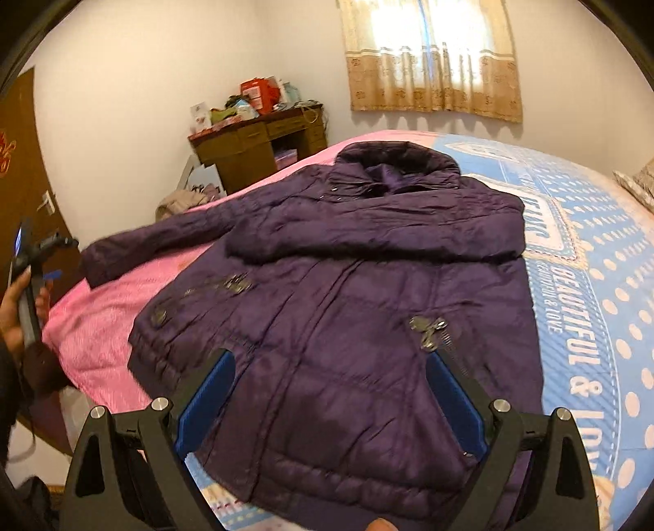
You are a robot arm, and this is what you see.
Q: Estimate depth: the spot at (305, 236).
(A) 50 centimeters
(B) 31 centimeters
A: (B) 31 centimeters
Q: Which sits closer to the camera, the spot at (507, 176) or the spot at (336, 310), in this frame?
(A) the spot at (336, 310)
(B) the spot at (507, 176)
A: (A) the spot at (336, 310)
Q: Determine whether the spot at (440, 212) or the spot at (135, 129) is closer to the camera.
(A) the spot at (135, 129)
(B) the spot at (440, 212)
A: (B) the spot at (440, 212)
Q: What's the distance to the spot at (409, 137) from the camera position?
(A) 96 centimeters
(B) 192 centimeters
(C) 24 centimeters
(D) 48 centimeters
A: (A) 96 centimeters
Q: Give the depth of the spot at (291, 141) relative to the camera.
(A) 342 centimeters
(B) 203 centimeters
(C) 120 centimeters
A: (B) 203 centimeters
